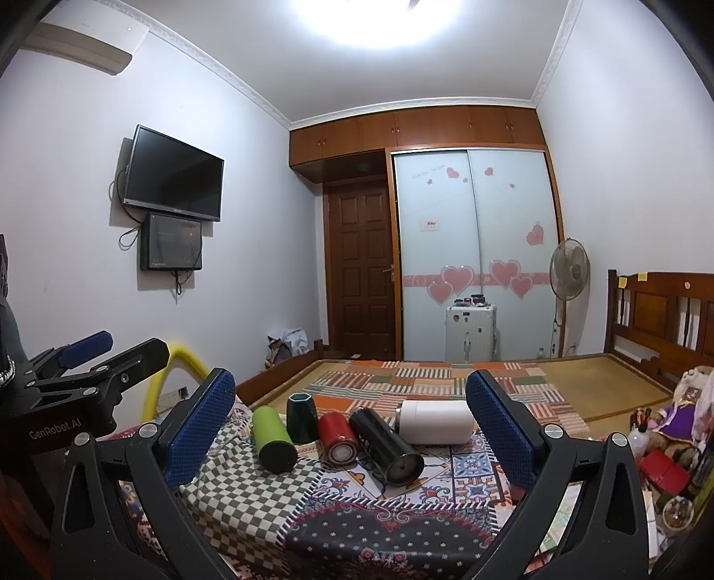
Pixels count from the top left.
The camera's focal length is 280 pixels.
[INFO] lens-to-spot at pixel (521, 267) distance: 6.5 feet
[INFO] lens-to-spot at pixel (400, 377) distance: 4.3 feet
[INFO] lens-to-spot at pixel (540, 184) distance: 6.1 feet
[INFO] lens-to-spot at pixel (188, 301) distance: 4.6 feet
